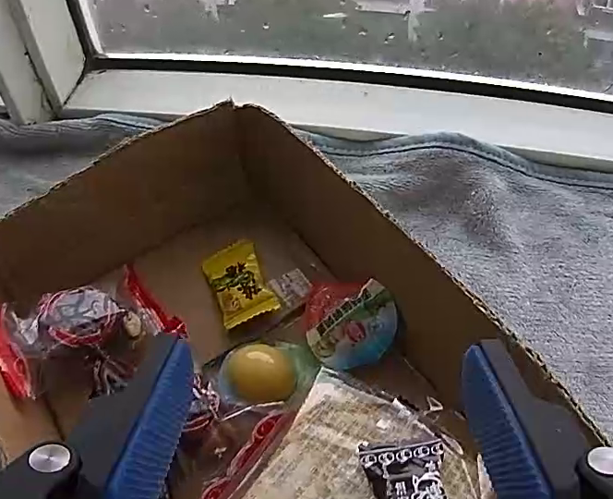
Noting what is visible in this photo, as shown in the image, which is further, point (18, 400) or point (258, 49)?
point (258, 49)

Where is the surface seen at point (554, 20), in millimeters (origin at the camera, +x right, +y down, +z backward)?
(142, -128, -284)

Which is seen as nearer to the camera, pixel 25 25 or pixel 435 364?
pixel 435 364

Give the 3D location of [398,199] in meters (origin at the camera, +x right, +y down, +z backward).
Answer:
(0.050, -0.027, -0.307)

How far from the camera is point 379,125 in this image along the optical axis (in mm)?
325

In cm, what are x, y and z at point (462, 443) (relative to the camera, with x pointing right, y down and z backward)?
(6.5, 8.2, -22.3)

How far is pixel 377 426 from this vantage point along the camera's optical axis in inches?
7.73

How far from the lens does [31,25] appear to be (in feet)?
1.020

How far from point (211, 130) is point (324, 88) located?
0.096m

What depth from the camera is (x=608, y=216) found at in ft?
0.961

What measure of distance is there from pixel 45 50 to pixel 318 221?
22.1cm

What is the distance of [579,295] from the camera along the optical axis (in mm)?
267

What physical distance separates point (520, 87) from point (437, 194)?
3.68 inches

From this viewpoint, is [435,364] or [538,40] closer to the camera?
[435,364]

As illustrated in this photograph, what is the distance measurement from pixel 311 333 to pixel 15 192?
222 millimetres

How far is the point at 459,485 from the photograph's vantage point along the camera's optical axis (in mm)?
174

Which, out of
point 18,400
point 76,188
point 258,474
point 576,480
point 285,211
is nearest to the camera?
point 576,480

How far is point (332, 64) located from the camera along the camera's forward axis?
34.4 cm

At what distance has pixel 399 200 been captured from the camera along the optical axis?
307mm

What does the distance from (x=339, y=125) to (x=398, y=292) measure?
130 mm

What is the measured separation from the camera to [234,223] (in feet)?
0.994

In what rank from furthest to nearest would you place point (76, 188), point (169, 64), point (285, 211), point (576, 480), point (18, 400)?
point (169, 64) → point (285, 211) → point (76, 188) → point (18, 400) → point (576, 480)

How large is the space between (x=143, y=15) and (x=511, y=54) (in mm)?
234
